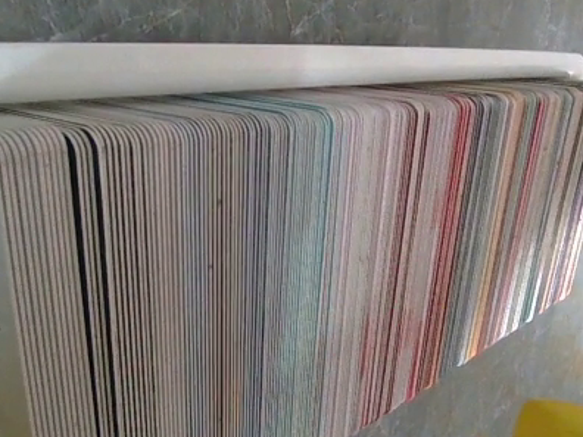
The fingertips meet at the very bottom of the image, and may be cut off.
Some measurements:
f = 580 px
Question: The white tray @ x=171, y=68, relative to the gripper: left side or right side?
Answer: Left

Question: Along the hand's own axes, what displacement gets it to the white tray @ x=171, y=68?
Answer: Left 0.011 m; up 0.052 m; forward 0.029 m

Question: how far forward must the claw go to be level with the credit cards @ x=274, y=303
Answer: About 0.022 m

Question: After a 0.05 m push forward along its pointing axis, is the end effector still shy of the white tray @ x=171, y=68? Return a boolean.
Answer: False

